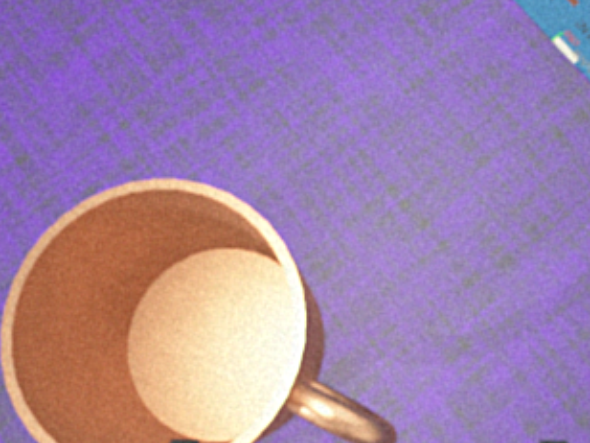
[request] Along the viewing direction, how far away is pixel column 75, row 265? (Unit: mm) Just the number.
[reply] 216
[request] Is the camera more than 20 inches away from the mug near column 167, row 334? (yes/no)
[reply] No.
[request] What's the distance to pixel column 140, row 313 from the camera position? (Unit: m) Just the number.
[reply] 0.280
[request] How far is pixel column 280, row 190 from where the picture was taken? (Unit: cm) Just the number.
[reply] 29.1
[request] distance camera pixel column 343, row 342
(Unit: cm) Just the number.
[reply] 27.1
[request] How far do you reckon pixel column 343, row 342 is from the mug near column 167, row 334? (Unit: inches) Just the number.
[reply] 3.0
